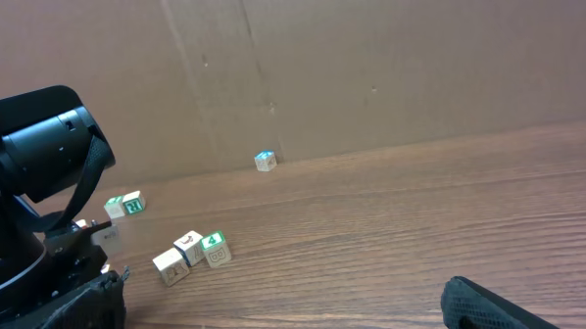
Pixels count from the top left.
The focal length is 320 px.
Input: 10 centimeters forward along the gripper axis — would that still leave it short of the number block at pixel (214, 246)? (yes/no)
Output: yes
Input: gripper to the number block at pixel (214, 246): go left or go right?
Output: Left for the number block at pixel (214, 246).
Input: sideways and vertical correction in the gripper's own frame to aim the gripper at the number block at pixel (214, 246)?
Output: You'd move 9.7 centimeters left and 17.3 centimeters down.
